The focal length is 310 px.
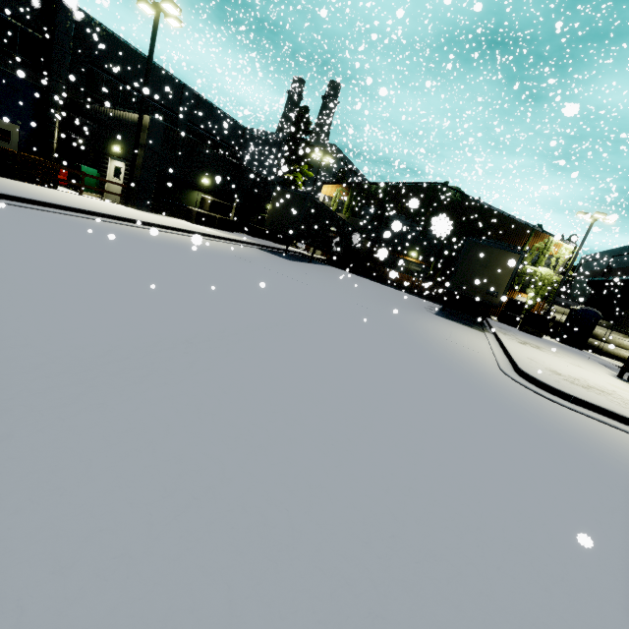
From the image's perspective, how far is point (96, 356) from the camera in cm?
342

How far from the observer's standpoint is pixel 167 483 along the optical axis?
7.27ft

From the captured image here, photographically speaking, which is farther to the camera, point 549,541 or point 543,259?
point 543,259

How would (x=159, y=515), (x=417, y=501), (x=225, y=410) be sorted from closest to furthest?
1. (x=159, y=515)
2. (x=417, y=501)
3. (x=225, y=410)

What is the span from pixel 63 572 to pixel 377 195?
34.7 meters

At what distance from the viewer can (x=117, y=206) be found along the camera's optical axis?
1625cm

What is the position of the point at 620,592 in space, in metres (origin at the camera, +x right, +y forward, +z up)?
(2.48, 2.55, -2.25)

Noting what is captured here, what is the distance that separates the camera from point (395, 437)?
12.3 ft

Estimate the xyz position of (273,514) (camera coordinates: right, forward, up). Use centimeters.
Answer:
(-29, 224, -143)

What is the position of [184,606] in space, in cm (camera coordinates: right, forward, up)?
(-66, 158, -147)

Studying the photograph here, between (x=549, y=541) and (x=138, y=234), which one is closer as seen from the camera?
(x=549, y=541)

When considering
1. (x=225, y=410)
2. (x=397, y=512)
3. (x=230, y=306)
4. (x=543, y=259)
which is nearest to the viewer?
(x=397, y=512)

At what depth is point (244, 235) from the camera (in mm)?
25484

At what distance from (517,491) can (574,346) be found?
2505cm

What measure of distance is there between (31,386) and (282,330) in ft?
13.1

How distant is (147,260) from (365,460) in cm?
768

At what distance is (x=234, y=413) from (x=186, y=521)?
49.6 inches

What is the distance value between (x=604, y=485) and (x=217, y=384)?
529cm

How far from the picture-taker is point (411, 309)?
52.0 ft

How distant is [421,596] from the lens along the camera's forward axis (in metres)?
2.01

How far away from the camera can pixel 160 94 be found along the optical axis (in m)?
24.6

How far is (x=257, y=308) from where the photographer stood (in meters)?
7.21

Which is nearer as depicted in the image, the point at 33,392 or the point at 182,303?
the point at 33,392
